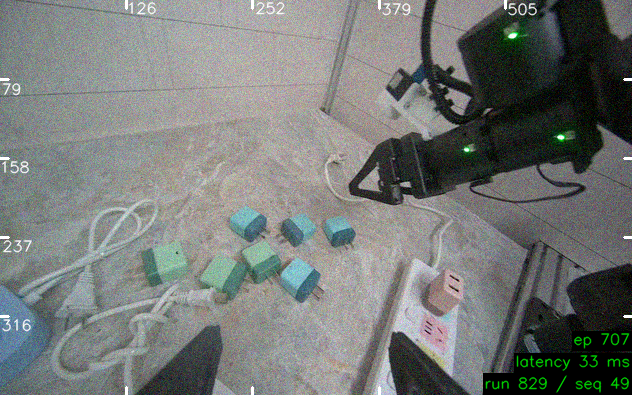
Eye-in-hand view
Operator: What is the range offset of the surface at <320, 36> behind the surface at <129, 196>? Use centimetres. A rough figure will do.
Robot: about 31 centimetres
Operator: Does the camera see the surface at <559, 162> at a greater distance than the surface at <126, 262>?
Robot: no
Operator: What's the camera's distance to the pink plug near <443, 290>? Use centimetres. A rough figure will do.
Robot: about 28 centimetres
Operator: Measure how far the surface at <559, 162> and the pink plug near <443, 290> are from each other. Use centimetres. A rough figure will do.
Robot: about 17 centimetres
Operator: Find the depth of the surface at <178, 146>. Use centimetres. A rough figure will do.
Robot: about 49 centimetres
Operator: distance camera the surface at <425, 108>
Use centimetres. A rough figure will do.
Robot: about 26 centimetres
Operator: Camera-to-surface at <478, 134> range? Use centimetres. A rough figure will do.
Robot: about 21 centimetres
